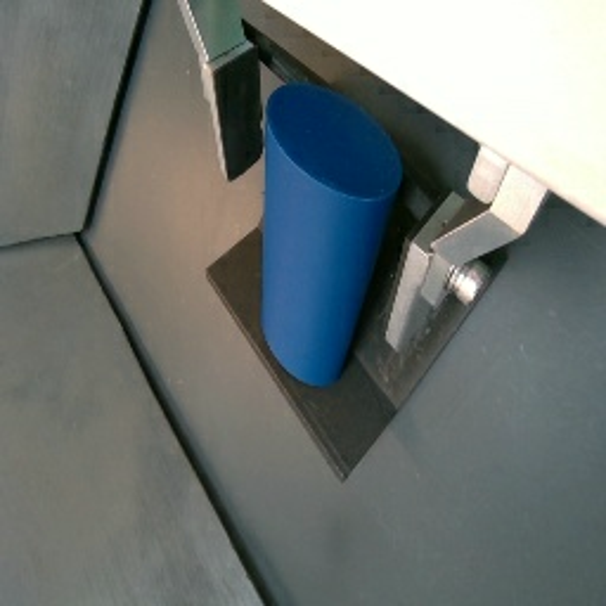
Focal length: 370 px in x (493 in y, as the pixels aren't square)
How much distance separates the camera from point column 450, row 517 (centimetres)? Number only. 18.9
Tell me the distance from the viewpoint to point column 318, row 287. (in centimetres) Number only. 14.3
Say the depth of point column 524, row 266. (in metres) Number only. 0.164
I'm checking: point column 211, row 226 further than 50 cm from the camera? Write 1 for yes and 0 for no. 0
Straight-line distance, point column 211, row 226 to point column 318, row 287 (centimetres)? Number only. 14.8
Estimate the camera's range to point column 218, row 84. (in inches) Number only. 5.4
